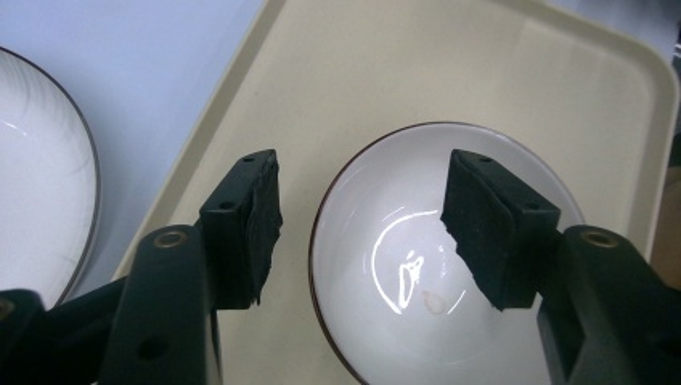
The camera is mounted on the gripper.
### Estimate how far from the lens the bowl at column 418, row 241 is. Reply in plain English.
193 millimeters.

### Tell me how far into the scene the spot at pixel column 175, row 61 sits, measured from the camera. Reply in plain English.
It's 218 millimeters away.

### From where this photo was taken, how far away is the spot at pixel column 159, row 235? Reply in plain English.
Around 77 millimeters.

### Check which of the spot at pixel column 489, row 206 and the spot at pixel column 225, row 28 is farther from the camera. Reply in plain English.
The spot at pixel column 225, row 28, by depth.

